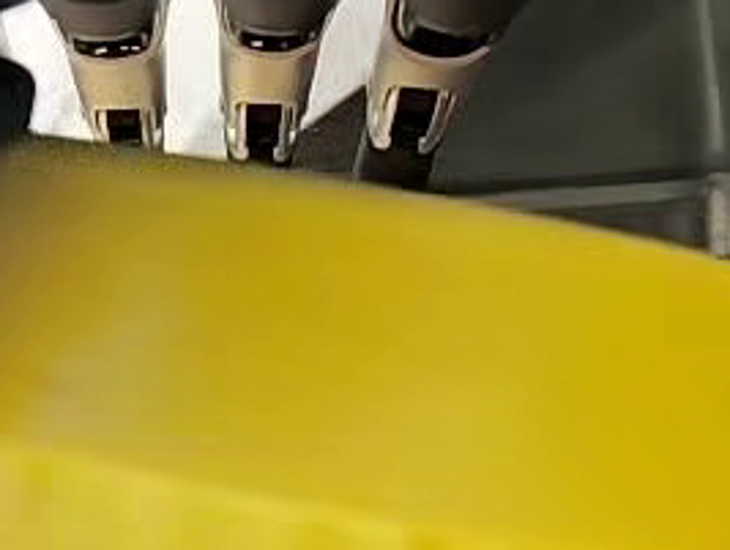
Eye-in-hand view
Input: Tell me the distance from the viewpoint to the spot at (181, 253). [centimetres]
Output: 8.9
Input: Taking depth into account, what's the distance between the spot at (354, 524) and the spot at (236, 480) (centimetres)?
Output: 1.5
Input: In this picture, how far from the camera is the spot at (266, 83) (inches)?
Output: 5.7
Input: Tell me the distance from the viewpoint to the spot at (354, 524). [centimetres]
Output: 9.9
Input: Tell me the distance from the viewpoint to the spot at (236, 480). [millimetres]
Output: 93
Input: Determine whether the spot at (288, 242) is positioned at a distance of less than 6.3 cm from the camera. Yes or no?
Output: No
